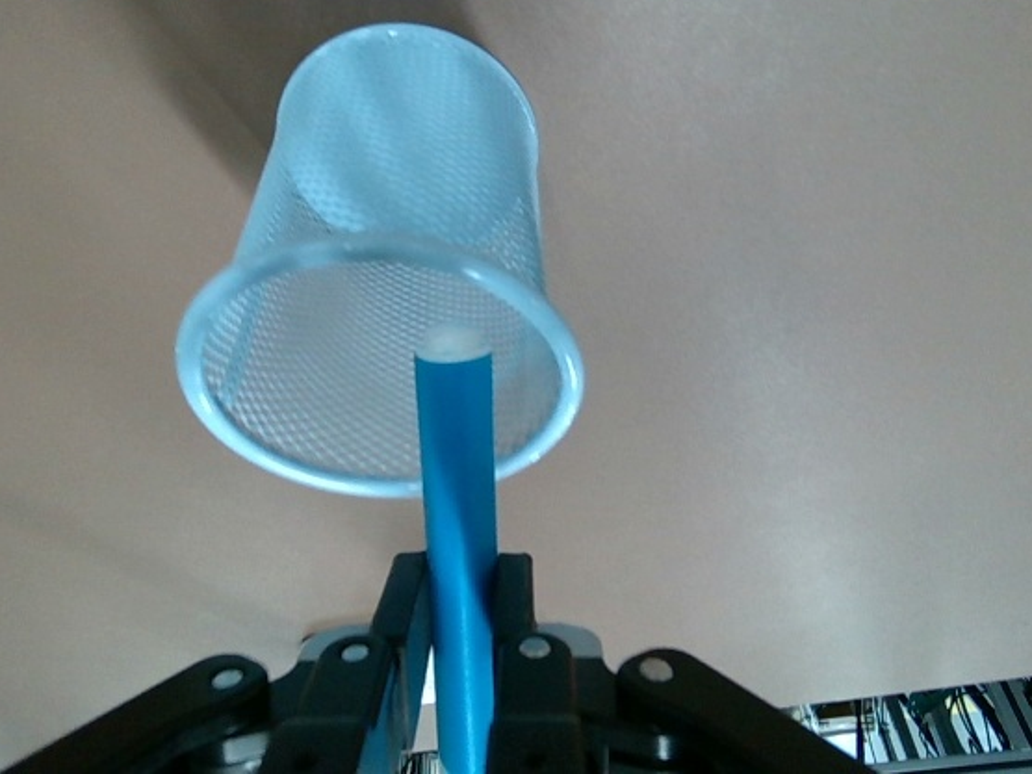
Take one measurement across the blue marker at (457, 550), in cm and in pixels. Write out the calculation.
Physical size ≈ 1.3 cm
Endpoints: (427, 551), (496, 549)
Size in the image = √((496 − 427)² + (551 − 549)²) = 69 px
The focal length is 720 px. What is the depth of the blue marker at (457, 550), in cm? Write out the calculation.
Distance = focal length × physical size / size in the image = 720 × 1.3 / 69 = 13.6 cm
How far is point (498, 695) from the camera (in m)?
0.10
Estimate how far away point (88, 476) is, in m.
0.35
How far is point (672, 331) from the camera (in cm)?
28.3
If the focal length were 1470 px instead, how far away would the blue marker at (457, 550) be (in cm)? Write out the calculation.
Distance = focal length × physical size / size in the image = 1470 × 1.3 / 69 = 27.7 cm
